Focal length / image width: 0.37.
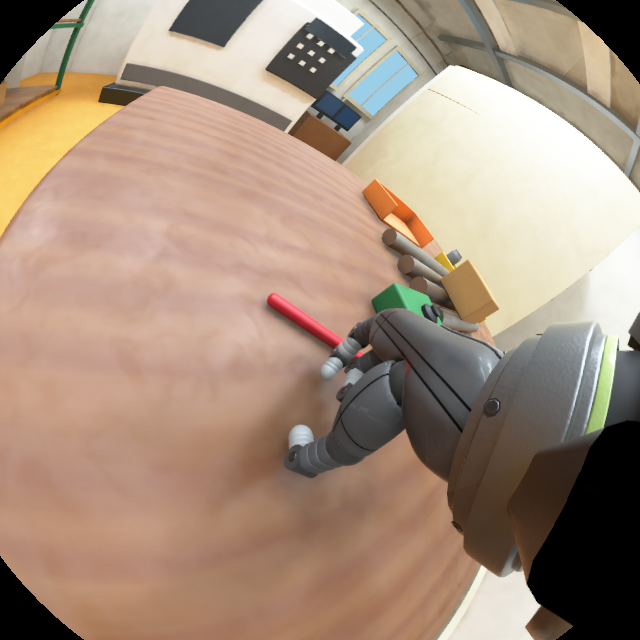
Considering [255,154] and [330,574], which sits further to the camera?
[255,154]

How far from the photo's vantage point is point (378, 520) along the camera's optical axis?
0.13m

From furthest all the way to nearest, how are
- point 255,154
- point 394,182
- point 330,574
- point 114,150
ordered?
point 394,182, point 255,154, point 114,150, point 330,574

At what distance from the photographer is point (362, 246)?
1.178 feet

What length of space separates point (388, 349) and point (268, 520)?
0.11m

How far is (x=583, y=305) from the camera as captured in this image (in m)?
1.83

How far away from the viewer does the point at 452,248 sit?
7.851 feet

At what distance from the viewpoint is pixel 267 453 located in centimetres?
11.7

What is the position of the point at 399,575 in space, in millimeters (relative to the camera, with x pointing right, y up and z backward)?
(64, -205, -105)

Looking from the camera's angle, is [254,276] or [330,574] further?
[254,276]

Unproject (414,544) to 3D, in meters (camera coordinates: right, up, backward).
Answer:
(0.082, -0.195, -0.131)

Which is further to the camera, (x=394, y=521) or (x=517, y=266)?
(x=517, y=266)

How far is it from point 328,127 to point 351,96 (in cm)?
122.0

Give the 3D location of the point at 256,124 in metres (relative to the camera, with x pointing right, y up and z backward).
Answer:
(-0.149, 0.460, -0.418)

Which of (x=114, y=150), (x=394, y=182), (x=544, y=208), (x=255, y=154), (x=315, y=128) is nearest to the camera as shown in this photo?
(x=114, y=150)

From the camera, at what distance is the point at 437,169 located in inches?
97.60

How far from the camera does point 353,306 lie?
0.817 feet

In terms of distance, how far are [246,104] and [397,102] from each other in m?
4.08

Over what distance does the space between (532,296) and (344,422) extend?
8.731 ft

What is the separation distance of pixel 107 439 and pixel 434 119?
4260 millimetres

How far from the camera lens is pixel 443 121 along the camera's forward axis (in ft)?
7.57

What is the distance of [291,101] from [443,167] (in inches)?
86.28

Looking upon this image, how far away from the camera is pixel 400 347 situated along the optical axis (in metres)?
0.08
